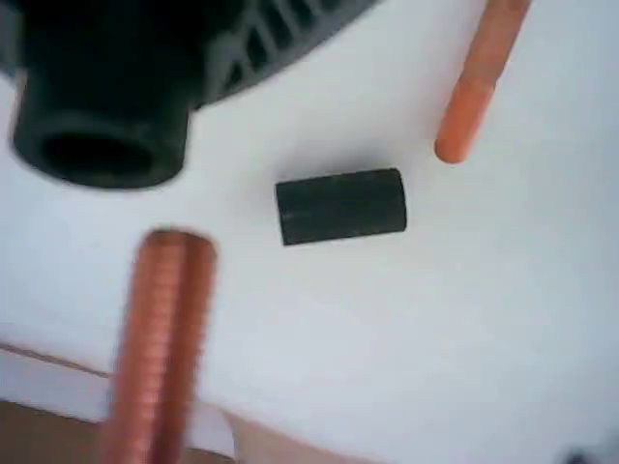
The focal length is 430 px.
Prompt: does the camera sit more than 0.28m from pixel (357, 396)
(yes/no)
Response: No

